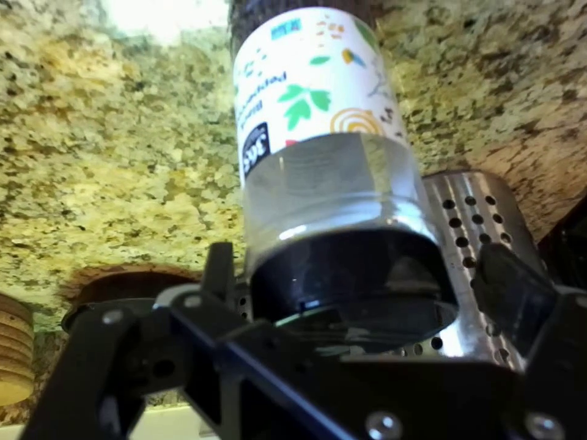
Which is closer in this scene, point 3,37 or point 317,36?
point 317,36

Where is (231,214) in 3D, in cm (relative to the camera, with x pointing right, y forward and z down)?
(-5.0, 35.9, -0.4)

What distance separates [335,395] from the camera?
2.98 inches

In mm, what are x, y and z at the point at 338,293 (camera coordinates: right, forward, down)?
(13, 128, 21)

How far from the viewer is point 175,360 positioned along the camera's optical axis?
0.376 ft

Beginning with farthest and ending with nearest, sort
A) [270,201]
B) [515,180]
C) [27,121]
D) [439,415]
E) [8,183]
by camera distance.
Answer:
[515,180]
[8,183]
[27,121]
[270,201]
[439,415]

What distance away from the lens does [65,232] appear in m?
0.351

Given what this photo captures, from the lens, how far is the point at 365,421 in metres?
0.070

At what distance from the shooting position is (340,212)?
139 millimetres

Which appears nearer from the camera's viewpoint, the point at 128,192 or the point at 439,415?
the point at 439,415

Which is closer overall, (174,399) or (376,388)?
(376,388)

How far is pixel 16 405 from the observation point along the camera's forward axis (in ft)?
1.635

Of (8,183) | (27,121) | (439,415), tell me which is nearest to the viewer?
(439,415)

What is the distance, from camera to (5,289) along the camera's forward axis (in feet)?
1.405

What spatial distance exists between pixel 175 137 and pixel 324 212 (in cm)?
16.5

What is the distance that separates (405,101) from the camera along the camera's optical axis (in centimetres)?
27.3

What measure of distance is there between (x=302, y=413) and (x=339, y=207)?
0.074 m

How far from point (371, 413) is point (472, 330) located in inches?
9.49

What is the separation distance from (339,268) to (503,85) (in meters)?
0.202

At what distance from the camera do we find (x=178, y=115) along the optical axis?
258 millimetres

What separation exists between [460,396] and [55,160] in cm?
27.2

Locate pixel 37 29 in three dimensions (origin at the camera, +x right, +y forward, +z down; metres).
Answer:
(-0.117, 0.200, -0.087)

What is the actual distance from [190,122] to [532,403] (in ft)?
0.757
